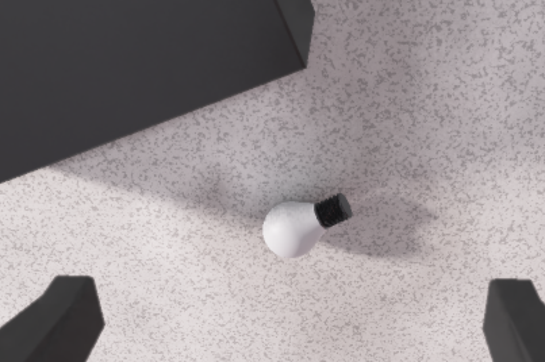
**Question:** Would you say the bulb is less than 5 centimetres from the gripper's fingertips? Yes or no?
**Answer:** No

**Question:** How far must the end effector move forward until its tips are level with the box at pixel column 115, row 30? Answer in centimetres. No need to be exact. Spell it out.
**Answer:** Six centimetres

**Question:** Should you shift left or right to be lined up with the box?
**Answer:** Left

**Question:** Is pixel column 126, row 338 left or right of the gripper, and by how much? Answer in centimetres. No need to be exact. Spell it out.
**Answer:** Left: ten centimetres

